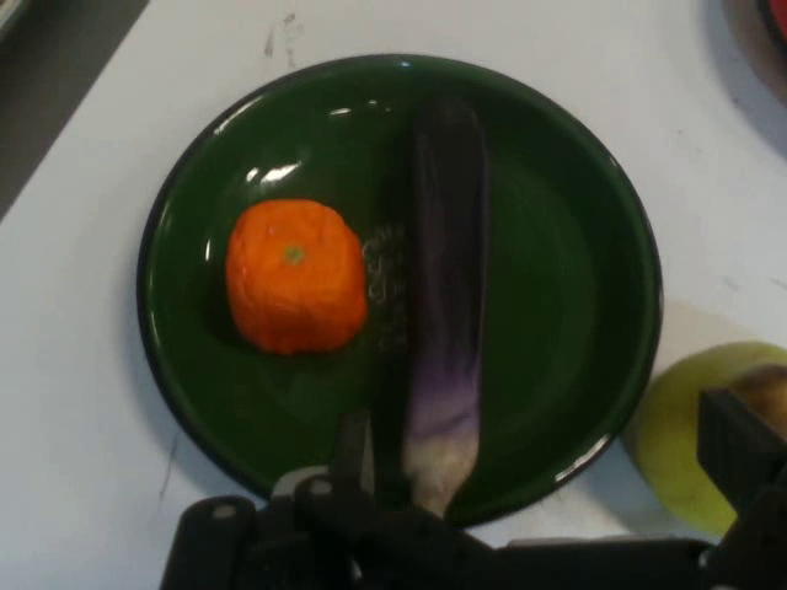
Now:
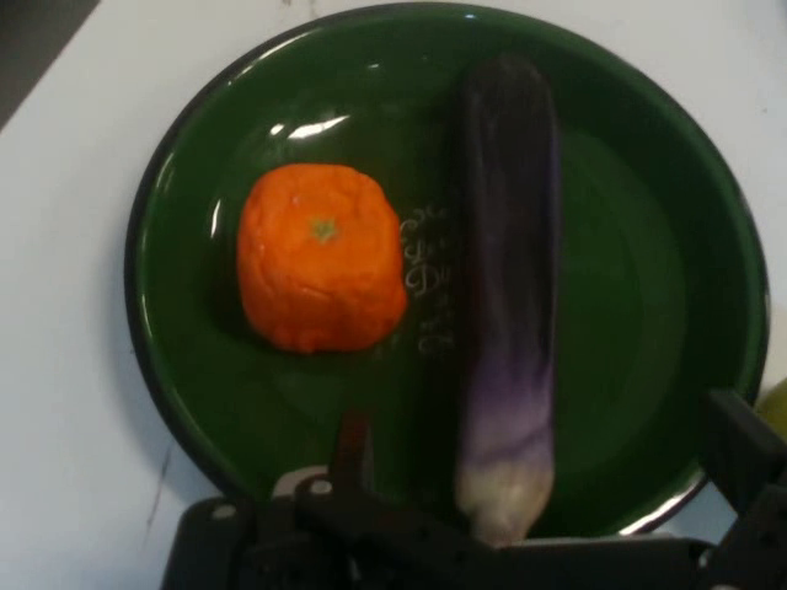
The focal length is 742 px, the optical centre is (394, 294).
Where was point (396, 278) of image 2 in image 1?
[356, 291]
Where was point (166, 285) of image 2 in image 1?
[171, 302]
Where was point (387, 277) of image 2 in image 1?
[347, 291]
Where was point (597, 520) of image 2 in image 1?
[518, 479]
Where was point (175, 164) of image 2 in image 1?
[175, 202]
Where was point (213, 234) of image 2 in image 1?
[207, 258]
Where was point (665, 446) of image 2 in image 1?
[575, 421]
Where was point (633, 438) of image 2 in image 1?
[552, 415]
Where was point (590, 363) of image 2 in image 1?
[520, 355]
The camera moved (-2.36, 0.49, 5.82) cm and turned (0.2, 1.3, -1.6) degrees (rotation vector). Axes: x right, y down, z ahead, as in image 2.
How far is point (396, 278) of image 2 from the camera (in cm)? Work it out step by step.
In image 1: (356, 291)
Lens distortion: small
Corrected for the turn = (356, 291) rotated by (-0.2, -1.3, 1.6) degrees = (339, 292)
Disparity in x = 339 − 396 = -57 px
Pixels from centre = 339 − 394 = -55 px
Depth = (focal length × move right − pixels from centre × move ahead) / disparity = (742 × (-2.36) − (-55) × 5.82) / (-57) = (-1751.12 − (-320.1)) / (-57) = -1431.02 / (-57) = 25.1 cm
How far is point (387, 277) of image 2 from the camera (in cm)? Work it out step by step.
In image 1: (347, 291)
Lens distortion: small
Corrected for the turn = (347, 291) rotated by (-0.2, -1.3, 1.6) degrees = (330, 292)
Disparity in x = 330 − 387 = -57 px
Pixels from centre = 330 − 394 = -64 px
Depth = (focal length × move right − pixels from centre × move ahead) / disparity = (742 × (-2.36) − (-64) × 5.82) / (-57) = (-1751.12 − (-372.48)) / (-57) = -1378.64 / (-57) = 24.2 cm
